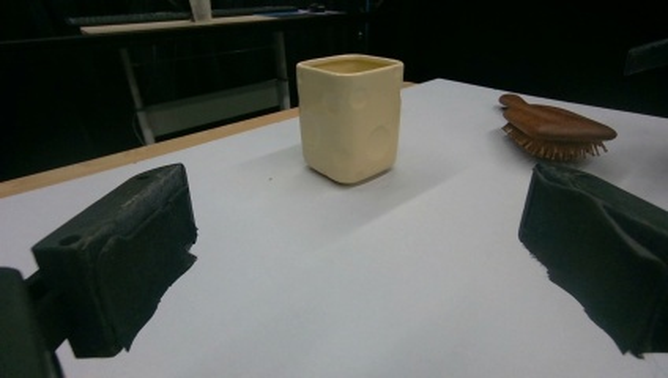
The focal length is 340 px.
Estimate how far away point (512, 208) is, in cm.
30.5
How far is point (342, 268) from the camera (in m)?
0.244
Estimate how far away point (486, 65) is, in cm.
102.4
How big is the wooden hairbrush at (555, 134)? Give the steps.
Real span: about 12.4 cm
Edges: (508, 120), (606, 150)
Apparent span = sqrt((606 - 508)^2 + (150 - 120)^2) = 102 px
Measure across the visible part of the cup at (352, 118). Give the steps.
Real span: about 9.7 cm
Edges: (300, 118), (399, 118)
Apparent span = 399 - 300 = 99 px
